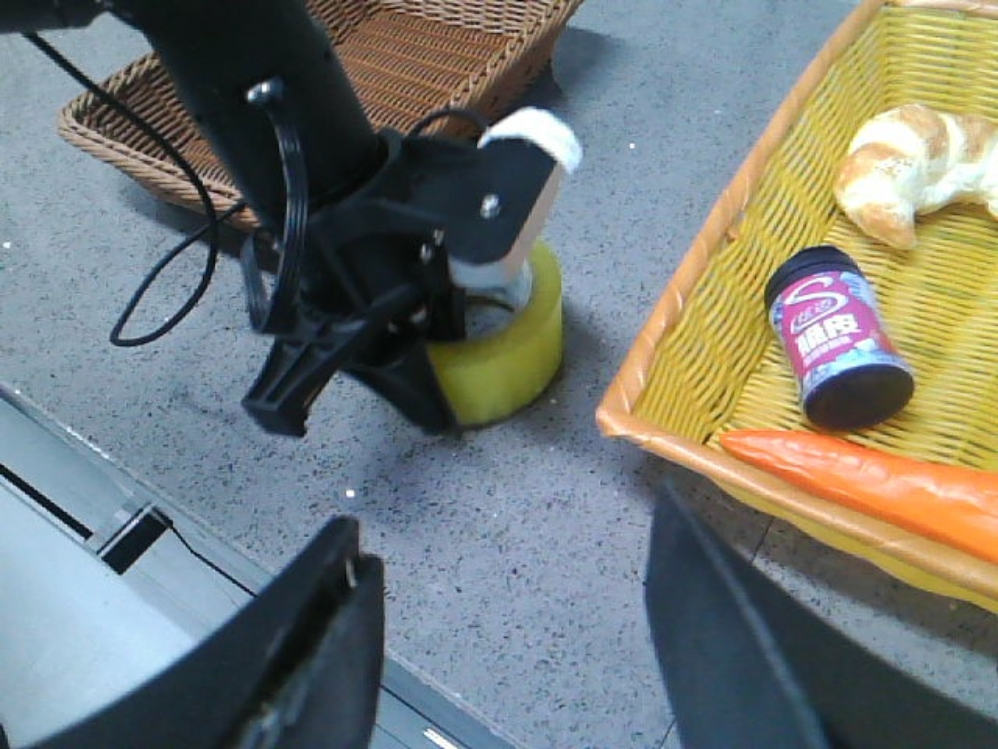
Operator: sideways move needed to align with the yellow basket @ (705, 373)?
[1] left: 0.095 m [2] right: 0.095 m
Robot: 2
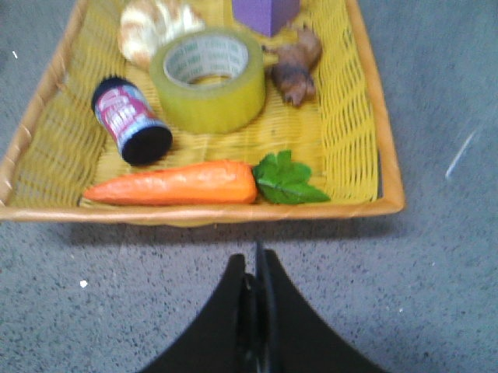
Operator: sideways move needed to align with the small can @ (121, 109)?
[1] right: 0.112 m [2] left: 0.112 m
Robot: 2
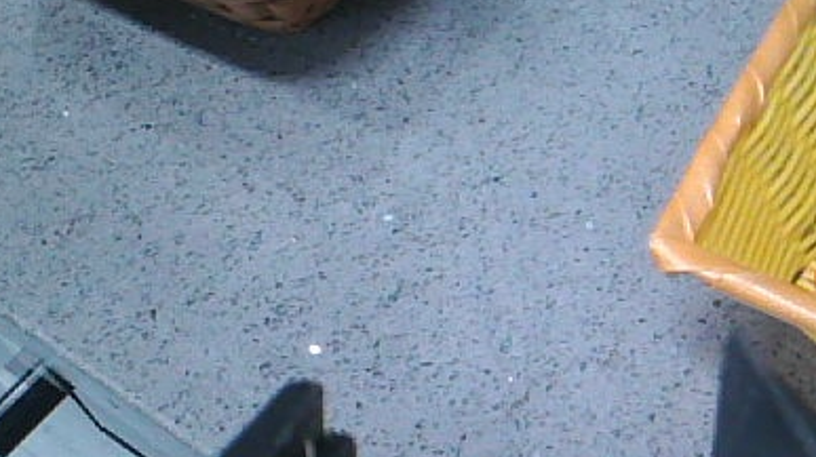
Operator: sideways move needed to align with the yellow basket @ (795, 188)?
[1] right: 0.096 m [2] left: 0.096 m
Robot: 1
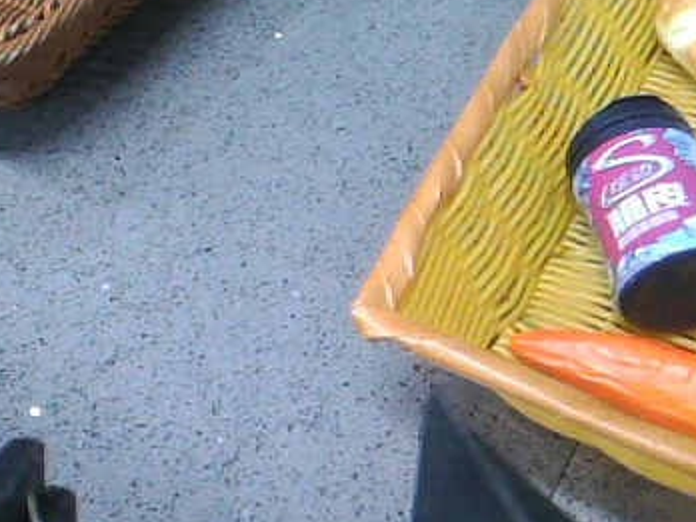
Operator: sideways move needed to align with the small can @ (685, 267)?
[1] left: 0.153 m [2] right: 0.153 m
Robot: 2
